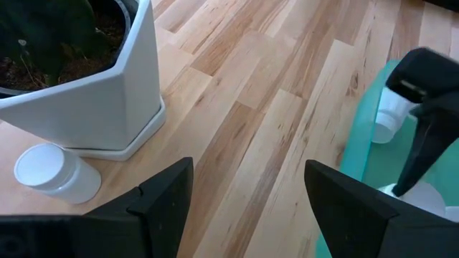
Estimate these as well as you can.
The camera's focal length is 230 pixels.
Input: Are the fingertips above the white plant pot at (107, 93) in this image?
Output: no
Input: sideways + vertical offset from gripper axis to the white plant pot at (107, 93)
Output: left: 3.7 inches and up: 1.0 inches
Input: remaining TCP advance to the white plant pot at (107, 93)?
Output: 2.4 inches
